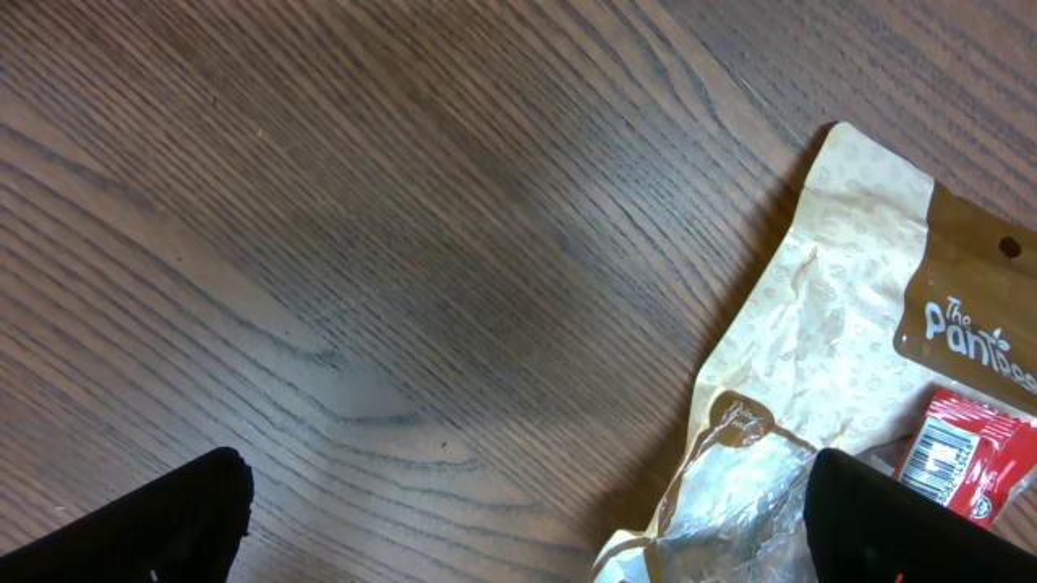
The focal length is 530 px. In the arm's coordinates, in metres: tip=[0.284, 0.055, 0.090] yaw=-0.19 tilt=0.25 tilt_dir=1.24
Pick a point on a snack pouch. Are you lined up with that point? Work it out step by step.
Snack pouch: pixel (887, 314)
Where the gripper would land: (506, 329)
Gap right in the image: about 0.122 m
Gap up in the image: about 0.012 m
Image right, in the arm's axes = (cos(yaw), sin(yaw)) = (cos(-0.19), sin(-0.19)) = (0.982, -0.189)
Image up, in the arm's axes = (-sin(yaw), cos(yaw)) = (0.189, 0.982)
Move = gap right * image right + gap up * image up = 0.122 * (0.982, -0.189) + 0.012 * (0.189, 0.982) = (0.122, -0.011) m
Target = tip + move = (0.284, 0.055) + (0.122, -0.011) = (0.406, 0.044) m
Distance to move = sqrt(0.122^2 + (-0.011)^2) = 0.122 m
Lined up (within 0.02 m)? 0.122 >= 0.02, so no
